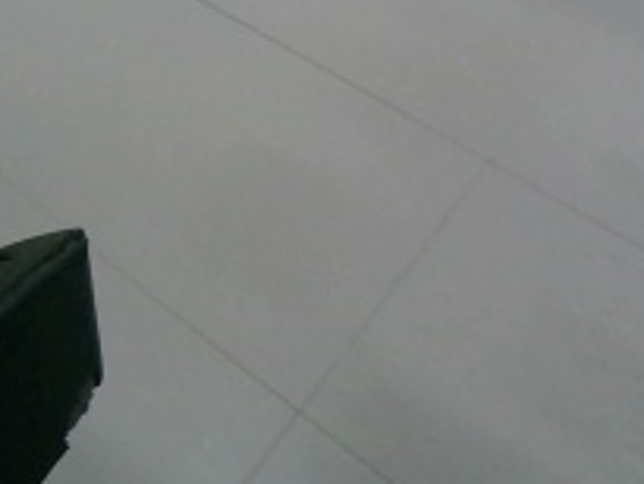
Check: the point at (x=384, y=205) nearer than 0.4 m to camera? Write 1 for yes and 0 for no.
1

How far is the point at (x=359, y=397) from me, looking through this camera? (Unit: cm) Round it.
19

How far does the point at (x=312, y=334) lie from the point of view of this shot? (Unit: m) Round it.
0.19

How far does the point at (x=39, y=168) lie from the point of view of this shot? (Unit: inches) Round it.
9

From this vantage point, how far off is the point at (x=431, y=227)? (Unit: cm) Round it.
20

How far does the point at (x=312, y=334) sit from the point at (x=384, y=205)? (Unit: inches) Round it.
2

